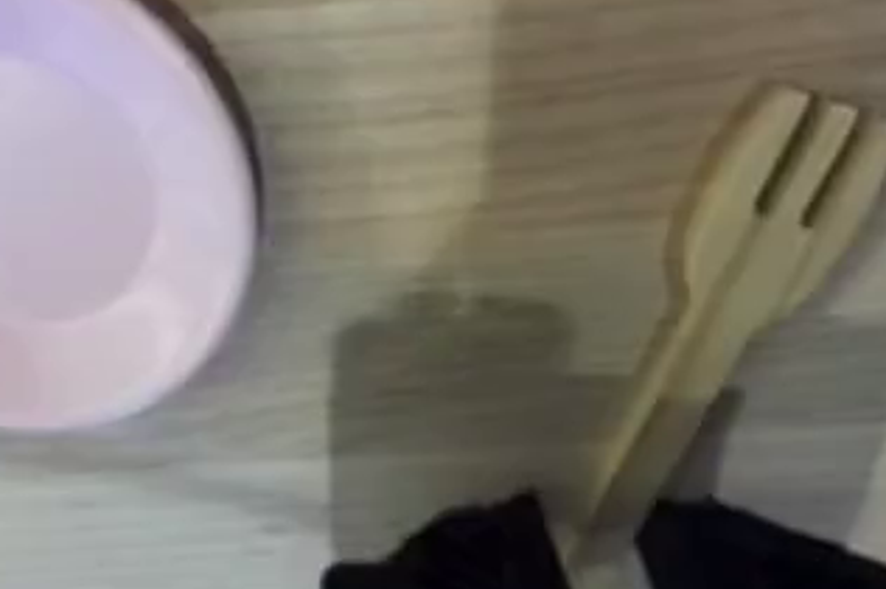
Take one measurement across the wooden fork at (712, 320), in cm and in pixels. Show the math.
Actual size ≈ 9.0 cm
Edges: (594, 533), (834, 102)
Size in the image = √((834 − 594)² + (533 − 102)²) = 493 px
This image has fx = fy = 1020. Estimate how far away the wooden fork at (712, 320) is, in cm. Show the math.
Depth = focal length × actual size ÷ size in the image = 1020 × 9.0 ÷ 493 = 18.6 cm
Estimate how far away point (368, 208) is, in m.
0.171
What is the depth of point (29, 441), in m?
0.197
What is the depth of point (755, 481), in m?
0.203
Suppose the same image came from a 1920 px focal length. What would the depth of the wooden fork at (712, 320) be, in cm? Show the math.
Depth = focal length × actual size ÷ size in the image = 1920 × 9.0 ÷ 493 = 35.1 cm
